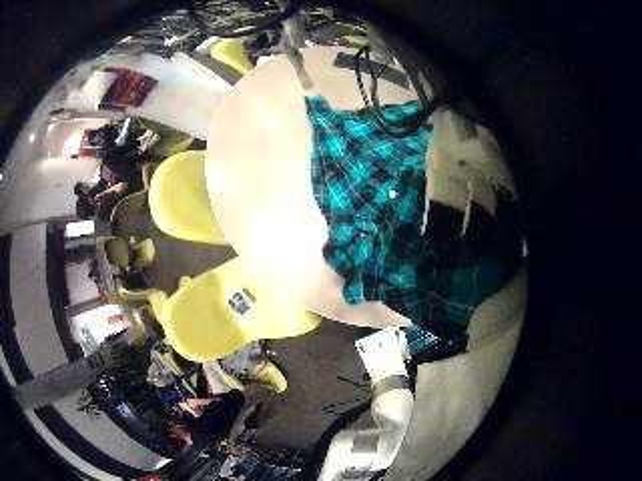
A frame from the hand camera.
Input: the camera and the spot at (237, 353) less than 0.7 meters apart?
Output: No.
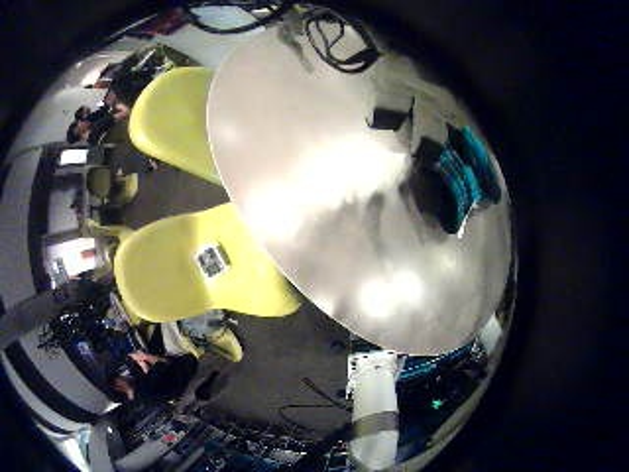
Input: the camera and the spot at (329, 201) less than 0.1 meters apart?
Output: No.
